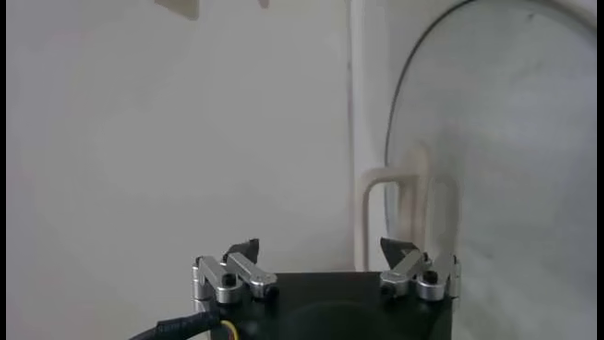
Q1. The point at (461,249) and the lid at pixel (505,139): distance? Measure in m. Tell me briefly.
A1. My estimate is 0.090 m.

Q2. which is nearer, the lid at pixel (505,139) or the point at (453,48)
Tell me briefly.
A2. The lid at pixel (505,139) is nearer the lens.

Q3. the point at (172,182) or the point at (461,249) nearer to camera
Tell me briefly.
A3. Looks like the point at (461,249).

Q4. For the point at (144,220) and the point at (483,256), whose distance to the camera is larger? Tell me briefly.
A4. That would be the point at (144,220).

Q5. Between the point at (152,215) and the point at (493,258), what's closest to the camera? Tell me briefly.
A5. It looks like the point at (493,258) is nearer.

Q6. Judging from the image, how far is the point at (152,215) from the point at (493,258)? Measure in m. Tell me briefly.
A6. That's roughly 0.574 m.

